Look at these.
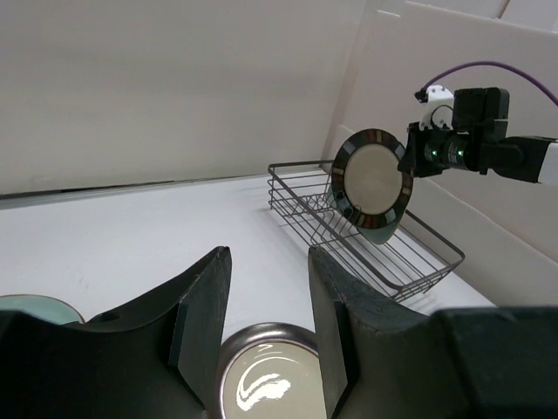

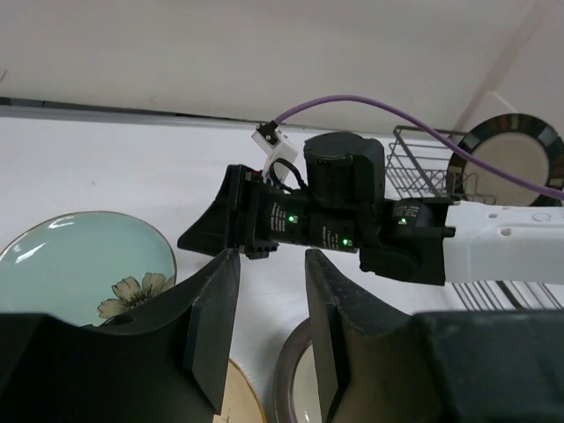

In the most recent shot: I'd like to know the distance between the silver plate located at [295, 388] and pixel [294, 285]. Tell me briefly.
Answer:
Estimated: 0.145 m.
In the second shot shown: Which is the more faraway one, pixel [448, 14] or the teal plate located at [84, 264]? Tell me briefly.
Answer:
It would be pixel [448, 14].
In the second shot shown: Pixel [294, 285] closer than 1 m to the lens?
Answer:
Yes.
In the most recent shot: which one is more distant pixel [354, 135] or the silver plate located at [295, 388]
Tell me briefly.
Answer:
That would be the silver plate located at [295, 388].
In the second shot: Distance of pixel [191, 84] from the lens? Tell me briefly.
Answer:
The camera is 0.668 m from pixel [191, 84].
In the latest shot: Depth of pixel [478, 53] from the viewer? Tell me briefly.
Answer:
The camera is 0.793 m from pixel [478, 53].
